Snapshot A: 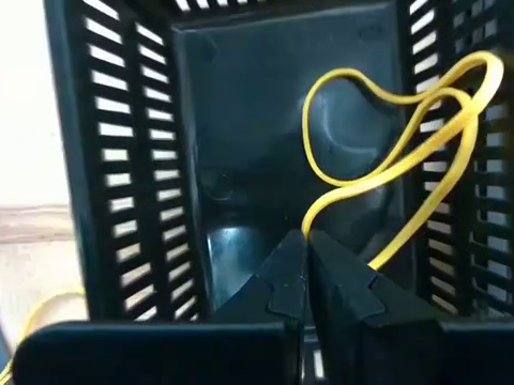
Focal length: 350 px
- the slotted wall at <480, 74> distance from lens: 8.8 centimetres
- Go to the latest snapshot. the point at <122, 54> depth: 10.7 centimetres
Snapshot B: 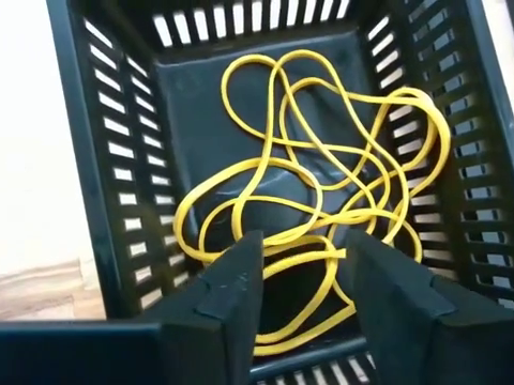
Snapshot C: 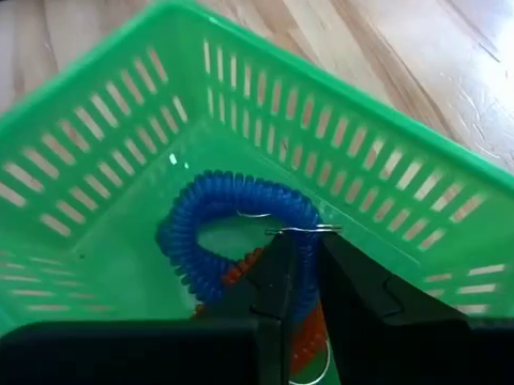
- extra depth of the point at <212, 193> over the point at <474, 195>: 3.8 centimetres
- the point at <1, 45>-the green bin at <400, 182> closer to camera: the green bin at <400, 182>
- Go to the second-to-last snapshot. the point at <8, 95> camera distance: 14.1 centimetres
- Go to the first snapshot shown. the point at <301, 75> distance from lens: 13.0 centimetres
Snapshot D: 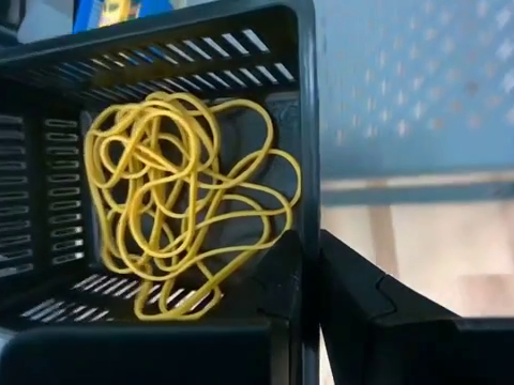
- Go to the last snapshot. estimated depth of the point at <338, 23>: 20.6 centimetres
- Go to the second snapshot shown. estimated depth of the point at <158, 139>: 12.9 centimetres
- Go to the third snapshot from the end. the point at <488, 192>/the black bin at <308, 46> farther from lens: the black bin at <308, 46>
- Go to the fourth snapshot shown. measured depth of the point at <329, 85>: 20.4 centimetres
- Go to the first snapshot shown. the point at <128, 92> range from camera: 11.0 centimetres
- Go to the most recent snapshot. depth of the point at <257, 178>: 16.2 centimetres
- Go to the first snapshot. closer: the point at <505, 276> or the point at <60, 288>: the point at <505, 276>
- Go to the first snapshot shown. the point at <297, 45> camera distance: 12.9 centimetres
